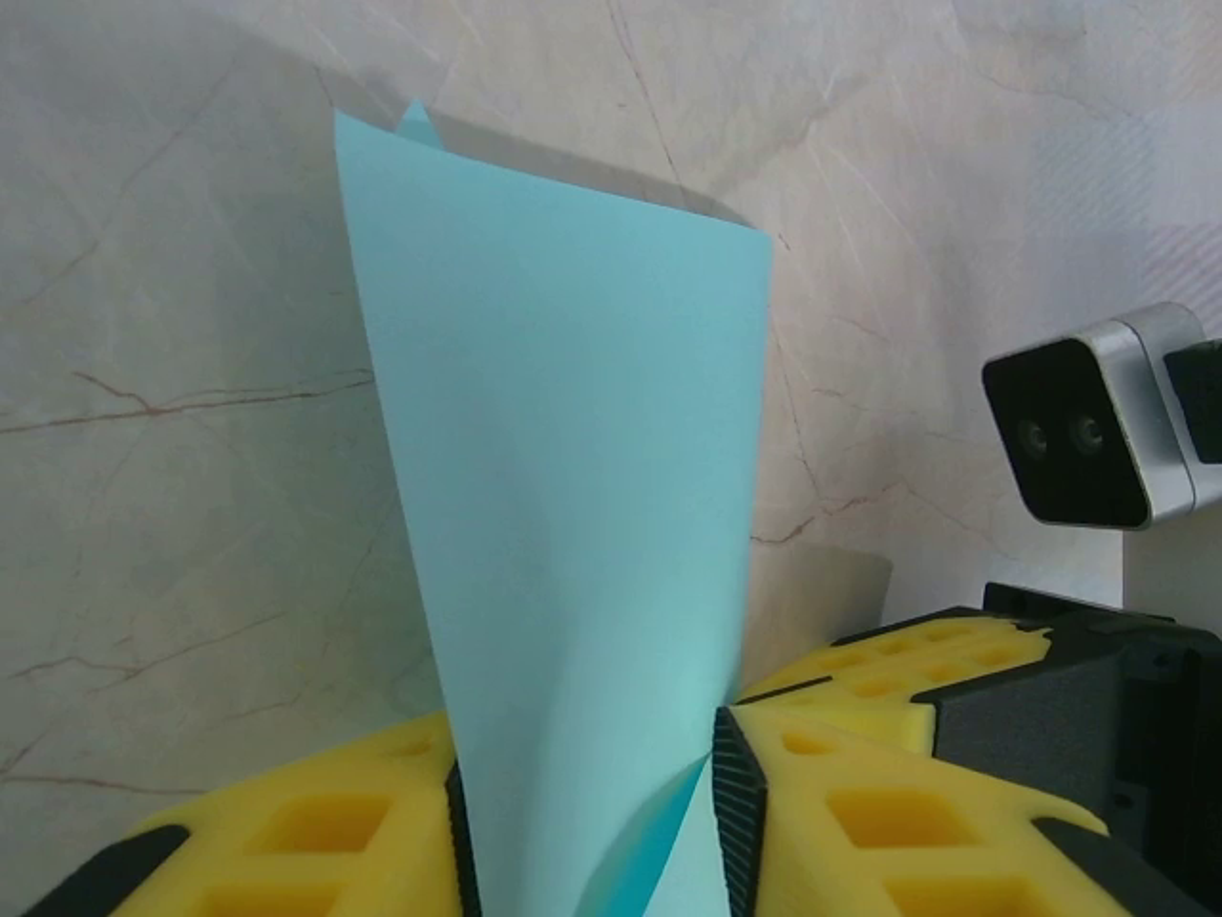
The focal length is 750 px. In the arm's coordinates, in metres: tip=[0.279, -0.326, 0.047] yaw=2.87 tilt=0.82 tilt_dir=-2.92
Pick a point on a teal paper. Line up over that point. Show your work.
Teal paper: at (566, 335)
Spot straight below the gripper: (575, 729)
Offset right in the picture ≈ 0.004 m
Offset up in the picture ≈ 0.051 m
Picture right, in the arm's axes = (cos(yaw), sin(yaw)) = (cos(2.87), sin(2.87)) = (-0.963, 0.268)
Picture up, in the arm's axes = (-sin(yaw), cos(yaw)) = (-0.268, -0.963)
Move = offset right · picture right + offset up · picture up = 0.004 · (-0.963, 0.268) + 0.051 · (-0.268, -0.963) = (-0.018, -0.048) m
Goal = tip + move = (0.279, -0.326) + (-0.018, -0.048) = (0.261, -0.374) m
Length of the move = √((-0.018)² + (-0.048)²) = 0.051 m
Already lined up (within 0.02 m)? 0.051 ≥ 0.02, so no
